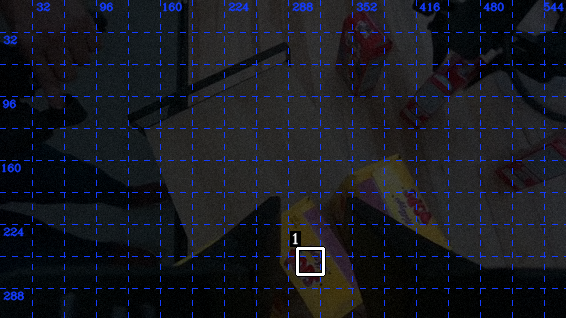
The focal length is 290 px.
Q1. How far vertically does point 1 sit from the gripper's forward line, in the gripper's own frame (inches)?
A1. down by 2.5 inches

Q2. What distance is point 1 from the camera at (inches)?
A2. 6.9 inches

